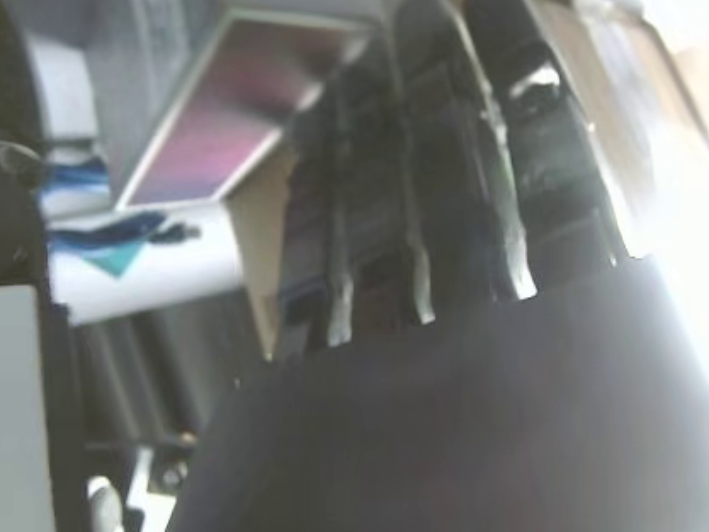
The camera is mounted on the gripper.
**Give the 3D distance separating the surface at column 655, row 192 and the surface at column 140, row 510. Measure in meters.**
Close to 0.390 m.

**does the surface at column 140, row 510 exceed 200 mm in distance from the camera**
Yes.

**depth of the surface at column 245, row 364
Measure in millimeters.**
926 mm, roughly.

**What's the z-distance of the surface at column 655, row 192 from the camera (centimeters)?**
About 23.1 cm from the camera.

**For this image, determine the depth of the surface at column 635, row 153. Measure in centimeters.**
23.5 cm, roughly.

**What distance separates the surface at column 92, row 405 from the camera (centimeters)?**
83.1 cm, roughly.

